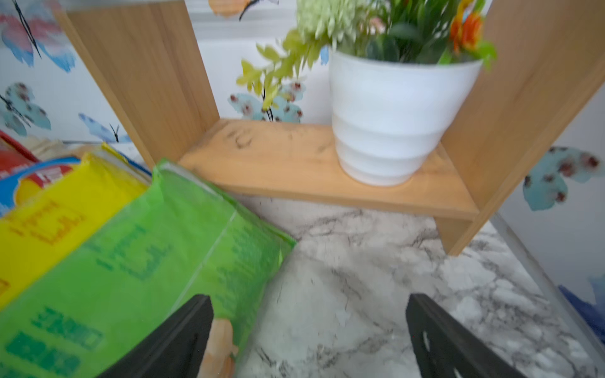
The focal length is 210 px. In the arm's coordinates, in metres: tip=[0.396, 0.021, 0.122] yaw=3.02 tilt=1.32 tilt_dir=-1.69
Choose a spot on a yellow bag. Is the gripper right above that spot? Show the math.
Yellow bag: pixel (70, 203)
Spot straight below the gripper: (306, 376)
Offset right in the picture ≈ -0.203 m
Offset up in the picture ≈ 0.088 m
Picture right, in the arm's axes = (cos(yaw), sin(yaw)) = (cos(3.02), sin(3.02)) = (-0.993, 0.121)
Picture up, in the arm's axes = (-sin(yaw), cos(yaw)) = (-0.121, -0.993)
Move = offset right × picture right + offset up × picture up = -0.203 × (-0.993, 0.121) + 0.088 × (-0.121, -0.993) = (0.191, -0.112) m
New position = tip + move = (0.396, 0.021) + (0.191, -0.112) = (0.587, -0.091) m
Distance to move = √(0.191² + (-0.112)²) = 0.221 m
Lined up (within 0.02 m)? 0.221 ≥ 0.02, so no
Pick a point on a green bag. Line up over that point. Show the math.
Green bag: pixel (183, 244)
Spot straight below the gripper: (306, 376)
Offset right in the picture ≈ -0.095 m
Offset up in the picture ≈ 0.058 m
Picture right, in the arm's axes = (cos(yaw), sin(yaw)) = (cos(3.02), sin(3.02)) = (-0.993, 0.121)
Picture up, in the arm's axes = (-sin(yaw), cos(yaw)) = (-0.121, -0.993)
Move = offset right × picture right + offset up × picture up = -0.095 × (-0.993, 0.121) + 0.058 × (-0.121, -0.993) = (0.087, -0.069) m
New position = tip + move = (0.396, 0.021) + (0.087, -0.069) = (0.483, -0.048) m
Distance to move = √(0.087² + (-0.069)²) = 0.111 m
Already lined up (within 0.02 m)? 0.111 ≥ 0.02, so no
